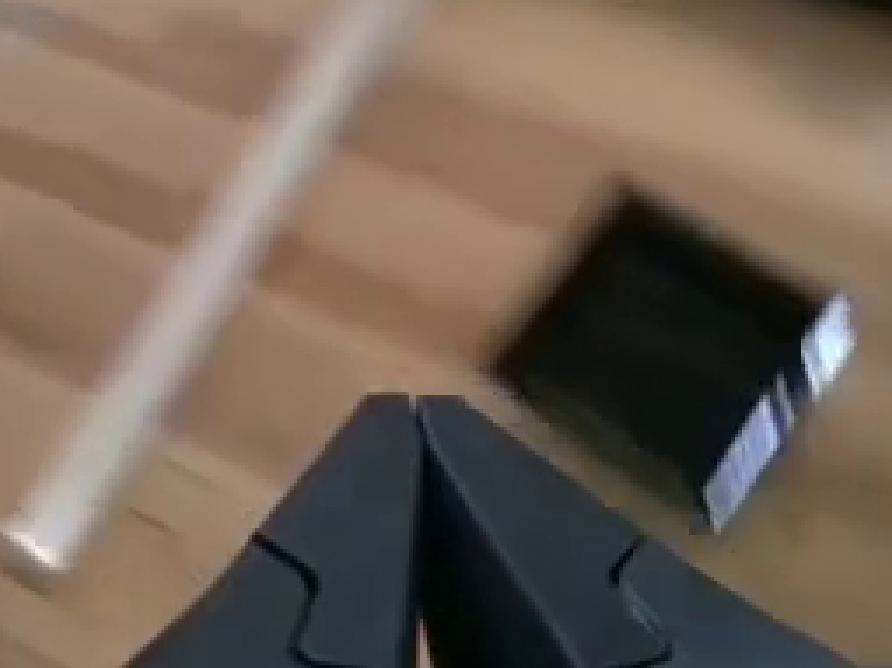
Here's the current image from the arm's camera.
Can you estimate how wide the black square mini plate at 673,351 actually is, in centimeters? Probably around 6.6 centimeters.
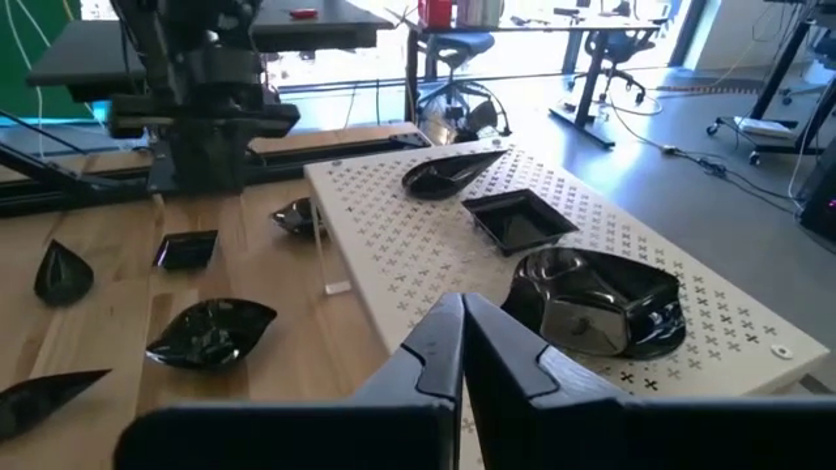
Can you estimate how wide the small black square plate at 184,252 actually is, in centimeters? Probably around 6.4 centimeters.
